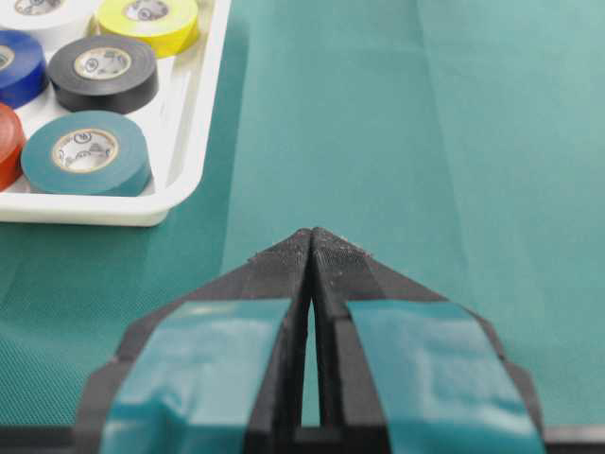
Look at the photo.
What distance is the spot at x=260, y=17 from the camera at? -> From the lens, the spot at x=260, y=17 is about 42.1 cm away.
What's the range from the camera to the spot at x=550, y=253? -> The spot at x=550, y=253 lies at roughly 29.1 cm from the camera.
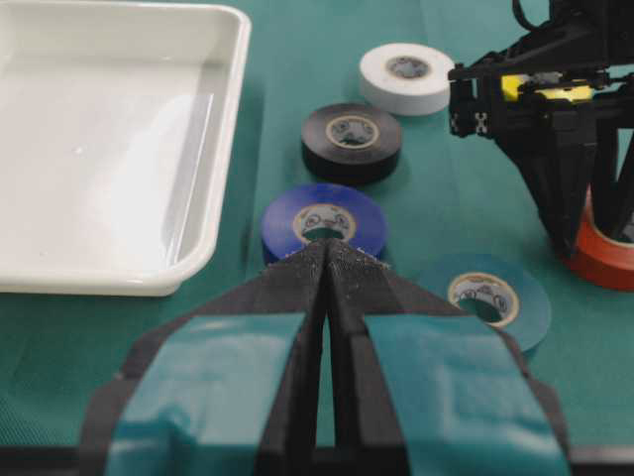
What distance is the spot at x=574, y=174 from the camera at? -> From the lens, the spot at x=574, y=174 is about 32.7 cm away.
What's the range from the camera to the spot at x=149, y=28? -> The spot at x=149, y=28 lies at roughly 51.7 cm from the camera.
